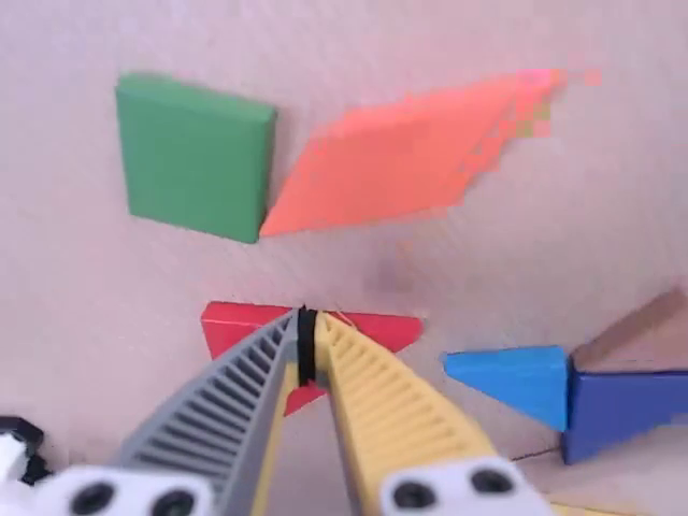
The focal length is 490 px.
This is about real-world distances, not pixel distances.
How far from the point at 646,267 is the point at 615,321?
19 mm

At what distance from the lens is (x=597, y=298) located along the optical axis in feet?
0.40

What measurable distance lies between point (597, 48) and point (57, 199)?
0.442 feet

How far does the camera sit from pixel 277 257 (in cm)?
13.5

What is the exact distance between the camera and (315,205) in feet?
0.40

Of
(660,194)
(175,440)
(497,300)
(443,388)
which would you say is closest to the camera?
(175,440)

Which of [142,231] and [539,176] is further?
[142,231]

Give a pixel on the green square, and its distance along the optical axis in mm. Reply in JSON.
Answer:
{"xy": [195, 156], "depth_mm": 111}

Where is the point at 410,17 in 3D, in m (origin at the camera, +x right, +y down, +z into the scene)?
(0.015, -0.044, 0.092)

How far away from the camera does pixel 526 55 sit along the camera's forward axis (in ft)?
0.30

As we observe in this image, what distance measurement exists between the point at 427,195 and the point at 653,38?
5.1 cm

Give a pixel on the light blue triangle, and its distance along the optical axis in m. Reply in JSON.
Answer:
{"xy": [511, 380], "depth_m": 0.142}

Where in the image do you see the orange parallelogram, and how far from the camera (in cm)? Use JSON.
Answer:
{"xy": [398, 152], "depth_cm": 11.0}

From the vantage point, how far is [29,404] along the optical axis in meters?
0.21

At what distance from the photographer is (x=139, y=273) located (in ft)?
0.49

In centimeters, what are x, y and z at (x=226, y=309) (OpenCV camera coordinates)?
(-3.3, 1.8, 15.1)

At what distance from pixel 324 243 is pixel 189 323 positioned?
58mm

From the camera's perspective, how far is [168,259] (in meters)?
0.14

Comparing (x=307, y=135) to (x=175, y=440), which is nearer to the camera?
(x=175, y=440)

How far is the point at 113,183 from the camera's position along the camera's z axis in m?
0.13
